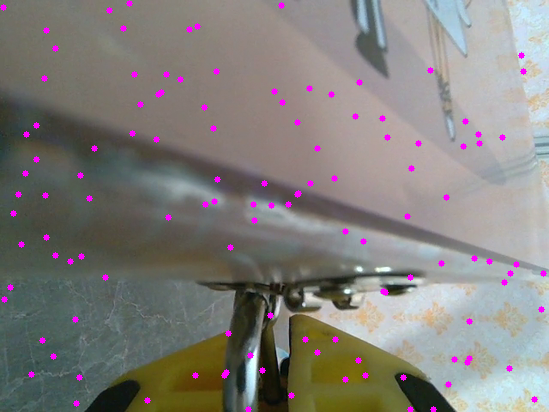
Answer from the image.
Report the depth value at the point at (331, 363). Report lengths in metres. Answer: 0.071 metres
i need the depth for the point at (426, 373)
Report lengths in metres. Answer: 0.598 metres
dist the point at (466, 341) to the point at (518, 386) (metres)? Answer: 0.096 metres
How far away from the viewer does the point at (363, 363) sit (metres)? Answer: 0.066 metres
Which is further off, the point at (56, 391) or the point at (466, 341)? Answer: the point at (466, 341)
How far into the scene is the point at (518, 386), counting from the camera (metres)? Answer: 0.560 metres
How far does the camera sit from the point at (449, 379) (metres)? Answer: 0.586 metres
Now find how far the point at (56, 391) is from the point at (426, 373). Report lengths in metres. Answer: 0.627 metres
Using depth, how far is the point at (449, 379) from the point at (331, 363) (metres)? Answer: 0.655 metres
